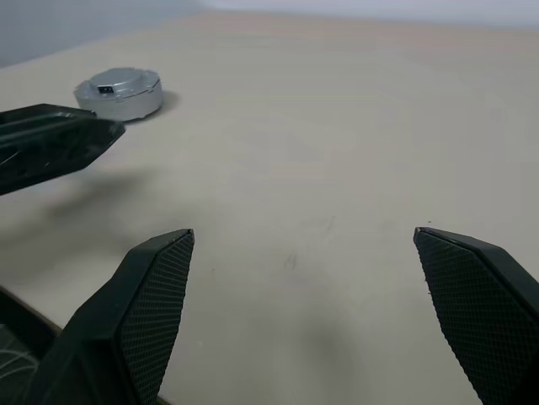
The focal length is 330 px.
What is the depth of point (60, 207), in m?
0.225
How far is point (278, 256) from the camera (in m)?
0.185
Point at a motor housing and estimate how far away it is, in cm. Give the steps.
Pixel: (118, 99)
Edges: (74, 94), (162, 94)
Apparent span = 162 - 74 = 88 px
Real span ≈ 8.2 cm
Depth = focal length * real span / apparent span = 330 * 8.2 / 88 = 30.7 cm
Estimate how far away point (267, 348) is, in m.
0.139
